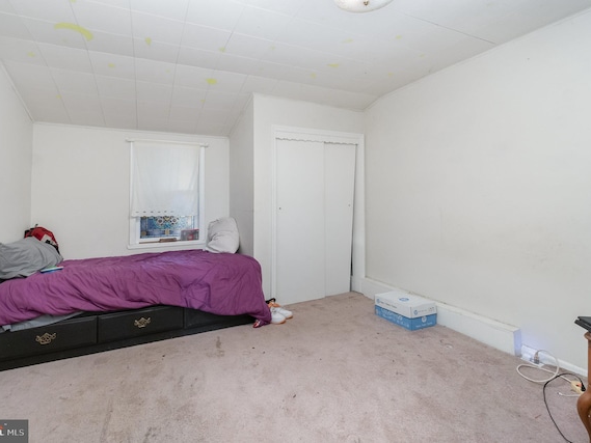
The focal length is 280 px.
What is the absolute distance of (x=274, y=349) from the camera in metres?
2.18

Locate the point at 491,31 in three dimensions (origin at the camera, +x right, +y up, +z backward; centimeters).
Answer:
(140, 136, -204)

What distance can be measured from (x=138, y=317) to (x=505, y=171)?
3114mm

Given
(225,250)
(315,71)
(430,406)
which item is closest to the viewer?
(430,406)

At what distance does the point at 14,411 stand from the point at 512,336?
317 cm

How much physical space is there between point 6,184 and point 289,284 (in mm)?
2765

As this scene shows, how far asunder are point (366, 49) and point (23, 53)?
265 centimetres

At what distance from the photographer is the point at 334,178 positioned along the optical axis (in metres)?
3.49

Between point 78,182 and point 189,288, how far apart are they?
2119 millimetres

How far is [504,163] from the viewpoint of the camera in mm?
2198

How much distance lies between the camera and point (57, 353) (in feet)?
6.57

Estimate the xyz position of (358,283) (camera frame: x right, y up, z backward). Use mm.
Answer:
(809, -799, -3616)

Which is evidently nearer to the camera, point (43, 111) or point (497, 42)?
point (497, 42)

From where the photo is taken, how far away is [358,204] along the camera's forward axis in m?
3.63

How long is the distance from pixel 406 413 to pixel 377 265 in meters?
2.03

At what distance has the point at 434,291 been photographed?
9.03 ft

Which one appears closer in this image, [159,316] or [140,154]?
[159,316]

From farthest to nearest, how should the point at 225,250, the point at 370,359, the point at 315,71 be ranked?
the point at 225,250, the point at 315,71, the point at 370,359

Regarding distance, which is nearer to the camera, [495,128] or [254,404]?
[254,404]

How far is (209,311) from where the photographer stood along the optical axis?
2446 millimetres

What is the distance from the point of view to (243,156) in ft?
10.9

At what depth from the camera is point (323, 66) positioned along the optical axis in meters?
2.54

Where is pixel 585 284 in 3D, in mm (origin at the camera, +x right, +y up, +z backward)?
(1841, -403, -1828)
